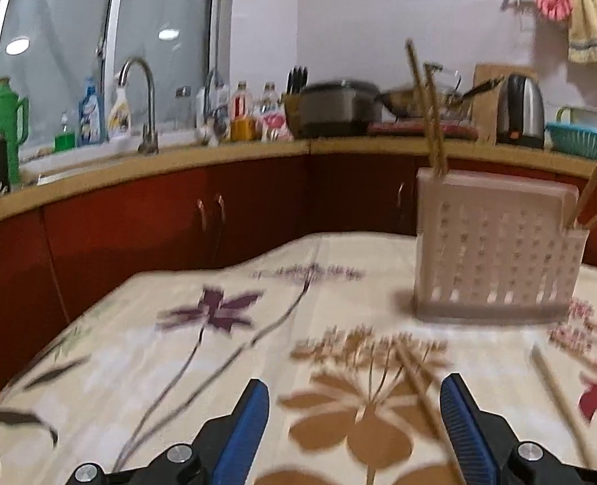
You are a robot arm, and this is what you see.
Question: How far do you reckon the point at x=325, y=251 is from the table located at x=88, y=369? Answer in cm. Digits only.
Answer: 43.5

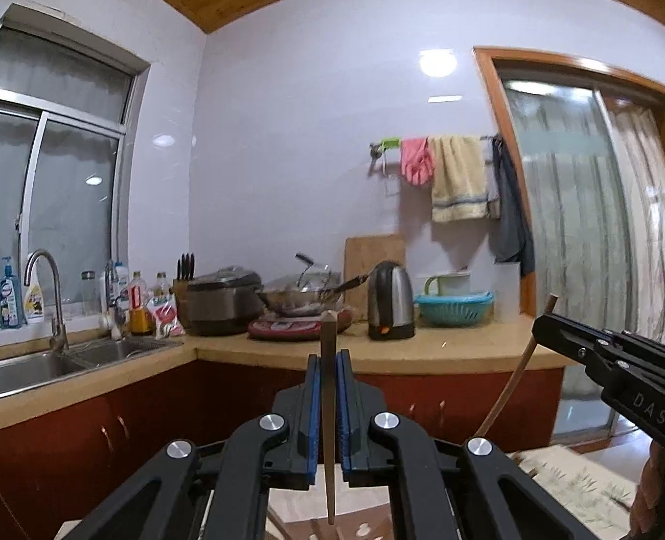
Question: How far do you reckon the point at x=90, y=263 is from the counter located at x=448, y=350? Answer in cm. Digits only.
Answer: 156.9

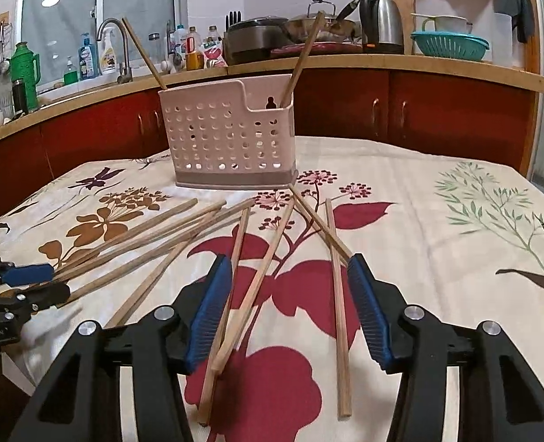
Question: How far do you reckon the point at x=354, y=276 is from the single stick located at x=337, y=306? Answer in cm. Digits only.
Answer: 8.4

